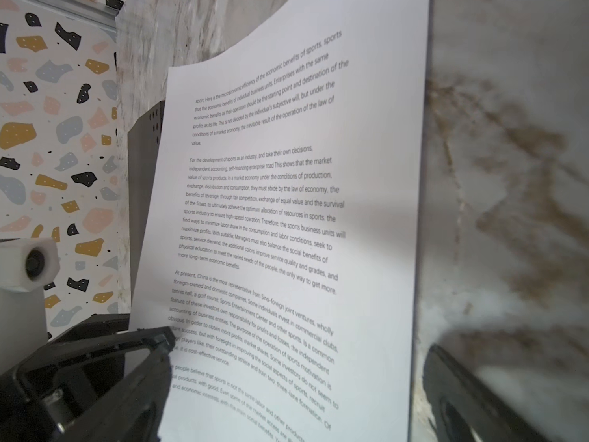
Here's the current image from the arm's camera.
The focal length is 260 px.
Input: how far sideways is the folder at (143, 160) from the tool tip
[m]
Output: Left: 0.212m
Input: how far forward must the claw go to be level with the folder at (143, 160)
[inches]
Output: 11.7in
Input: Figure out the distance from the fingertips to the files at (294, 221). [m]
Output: 0.068m
